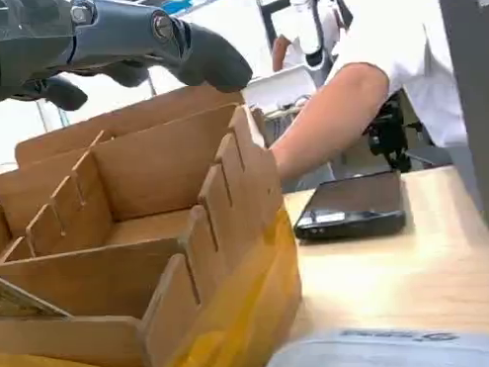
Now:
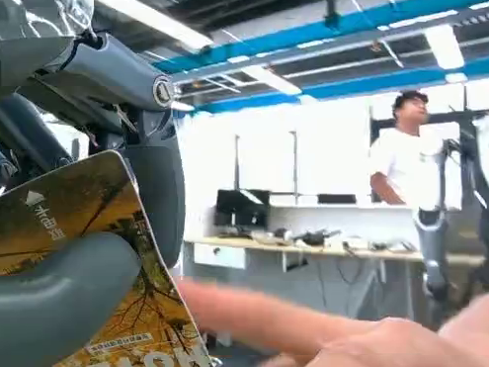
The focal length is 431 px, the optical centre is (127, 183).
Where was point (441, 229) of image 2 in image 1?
[325, 67]
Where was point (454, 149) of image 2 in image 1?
out of view
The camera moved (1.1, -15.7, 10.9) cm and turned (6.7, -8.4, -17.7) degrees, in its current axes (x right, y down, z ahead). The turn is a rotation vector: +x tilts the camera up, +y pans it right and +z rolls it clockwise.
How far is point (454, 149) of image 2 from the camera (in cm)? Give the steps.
Match in image 1: out of view, so can't triangulate
Depth by eye ≈ 180.8 cm
